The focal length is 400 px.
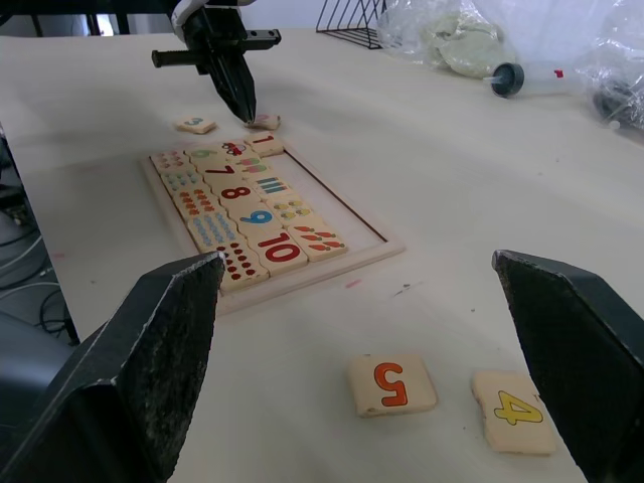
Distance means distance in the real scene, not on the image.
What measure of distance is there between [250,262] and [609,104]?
50.2 cm

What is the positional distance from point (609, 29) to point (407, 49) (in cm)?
29.2

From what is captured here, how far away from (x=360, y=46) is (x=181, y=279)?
78.8 centimetres

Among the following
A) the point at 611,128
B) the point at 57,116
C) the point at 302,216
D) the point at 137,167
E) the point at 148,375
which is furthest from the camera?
the point at 611,128

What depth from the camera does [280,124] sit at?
0.409 metres

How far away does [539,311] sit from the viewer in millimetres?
82

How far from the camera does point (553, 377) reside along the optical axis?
0.078 metres

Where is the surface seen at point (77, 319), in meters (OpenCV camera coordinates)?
(-0.120, 0.040, 0.193)

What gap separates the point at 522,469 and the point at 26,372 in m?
0.408

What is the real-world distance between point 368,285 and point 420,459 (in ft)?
0.319

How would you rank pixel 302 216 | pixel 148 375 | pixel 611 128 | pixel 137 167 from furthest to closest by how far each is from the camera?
1. pixel 611 128
2. pixel 137 167
3. pixel 302 216
4. pixel 148 375

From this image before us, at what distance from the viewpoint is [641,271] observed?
0.253m

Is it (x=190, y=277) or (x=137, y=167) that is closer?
(x=190, y=277)

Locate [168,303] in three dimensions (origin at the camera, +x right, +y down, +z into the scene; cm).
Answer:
(-2.7, 1.1, 6.9)

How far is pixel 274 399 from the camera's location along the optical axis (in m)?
0.166

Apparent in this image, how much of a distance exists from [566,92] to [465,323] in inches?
21.02

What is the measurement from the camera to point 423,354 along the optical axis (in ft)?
0.625

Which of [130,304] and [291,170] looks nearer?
[130,304]

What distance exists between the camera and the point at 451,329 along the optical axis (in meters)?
0.205

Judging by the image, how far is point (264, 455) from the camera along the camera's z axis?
148 millimetres

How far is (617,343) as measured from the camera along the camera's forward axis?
61mm

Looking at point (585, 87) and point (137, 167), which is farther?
point (585, 87)

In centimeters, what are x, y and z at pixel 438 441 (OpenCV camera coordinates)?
(4.7, 8.1, 15.7)
